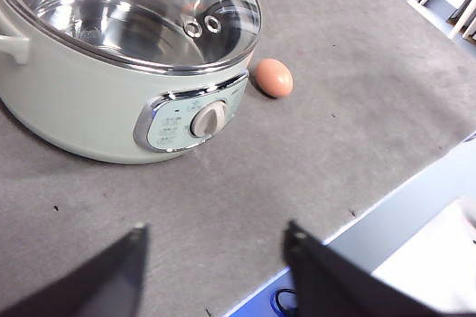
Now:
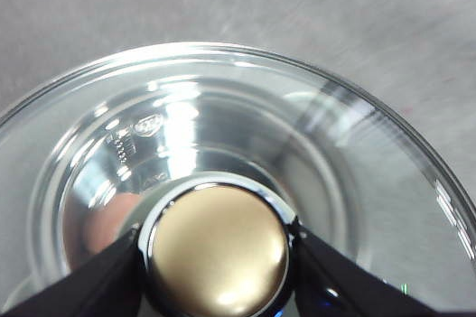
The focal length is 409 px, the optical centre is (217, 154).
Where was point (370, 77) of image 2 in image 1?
[280, 20]
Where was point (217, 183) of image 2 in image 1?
out of view
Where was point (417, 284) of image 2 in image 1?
[293, 152]
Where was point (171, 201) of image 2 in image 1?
out of view
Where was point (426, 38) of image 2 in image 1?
[326, 12]
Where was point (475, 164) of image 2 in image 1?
[348, 93]
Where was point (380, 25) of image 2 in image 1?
out of view
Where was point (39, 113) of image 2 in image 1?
out of view
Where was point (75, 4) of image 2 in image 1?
out of view
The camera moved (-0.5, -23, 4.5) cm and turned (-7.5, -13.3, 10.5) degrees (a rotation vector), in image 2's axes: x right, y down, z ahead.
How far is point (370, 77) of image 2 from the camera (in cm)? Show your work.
Match in image 1: (280, 20)
Lens distortion: small
Corrected for the turn = (280, 20) rotated by (7.5, 13.3, -10.5) degrees = (354, -73)
Disparity in y = -73 - 77 = -150 px
Pixels from centre = -73 - 154 = -227 px
Depth = (focal length × move down - pixels from centre × move ahead) / disparity = (409 × (-23) - (-227) × 4.5) / (-150) = (-9407 - (-1021.5)) / (-150) = -8385.5 / (-150) = 55.9 cm
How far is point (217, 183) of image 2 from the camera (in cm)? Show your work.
Match in image 1: out of view, so can't triangulate
Estimated depth ≈ 11.5 cm
